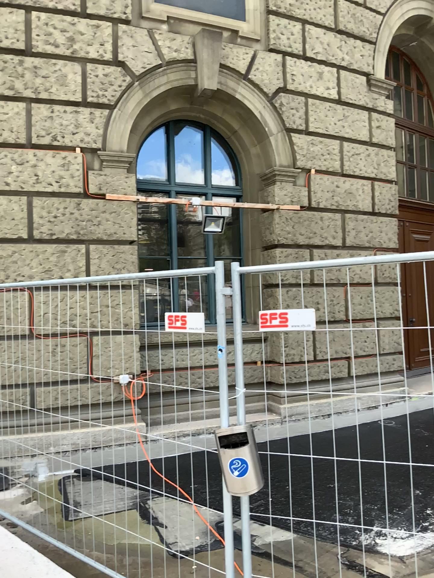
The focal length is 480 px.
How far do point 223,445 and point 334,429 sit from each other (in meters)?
0.51

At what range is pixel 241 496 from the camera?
7.34ft

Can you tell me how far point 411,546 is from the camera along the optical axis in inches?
115

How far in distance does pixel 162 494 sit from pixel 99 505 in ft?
1.80

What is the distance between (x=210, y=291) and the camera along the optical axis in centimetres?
238

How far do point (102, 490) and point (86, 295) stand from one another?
198cm

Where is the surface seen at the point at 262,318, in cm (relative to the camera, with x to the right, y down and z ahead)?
(22, 15, 234)

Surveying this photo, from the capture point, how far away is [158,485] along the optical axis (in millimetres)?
4297

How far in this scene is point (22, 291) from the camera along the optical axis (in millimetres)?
3475

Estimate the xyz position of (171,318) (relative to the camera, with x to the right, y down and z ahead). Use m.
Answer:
(-0.24, 0.16, 2.55)

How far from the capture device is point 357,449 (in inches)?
85.7

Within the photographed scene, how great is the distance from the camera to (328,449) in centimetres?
224

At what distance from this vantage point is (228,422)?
7.60 ft

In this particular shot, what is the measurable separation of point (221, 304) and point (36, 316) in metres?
1.72

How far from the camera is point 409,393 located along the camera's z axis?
2092 millimetres

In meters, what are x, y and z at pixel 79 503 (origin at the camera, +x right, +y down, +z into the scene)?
(-1.20, 1.87, 4.18)
